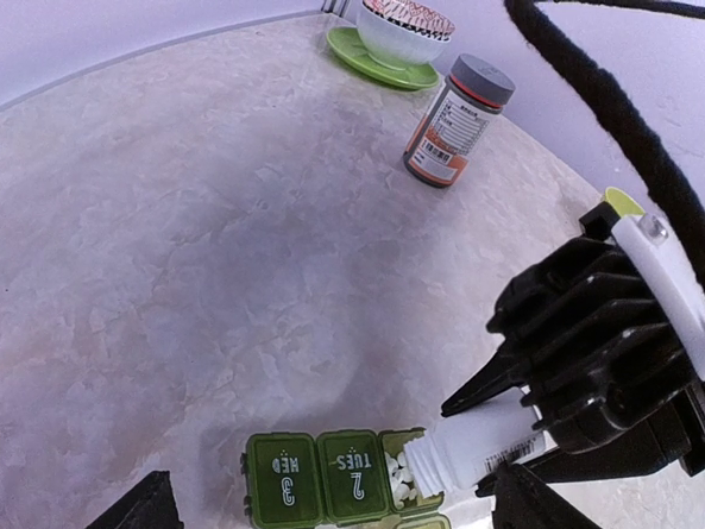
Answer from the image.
Judging by the picture, is the gripper right of the grey cap at pixel (483, 79) or left of it? Answer: Left.
In the image, is the green pill organizer at pixel (319, 478) down or up with respect to the grey cap at pixel (483, 79)? Answer: Down.
Taking the green pill organizer at pixel (319, 478) as the fixed target, in which direction, right or left, must the grey cap at pixel (483, 79) travel within the frame? Answer: Left.
Is the grey cap at pixel (483, 79) farther from the camera than the green pill organizer at pixel (319, 478)? Answer farther if so, closer if not. Answer: Farther.
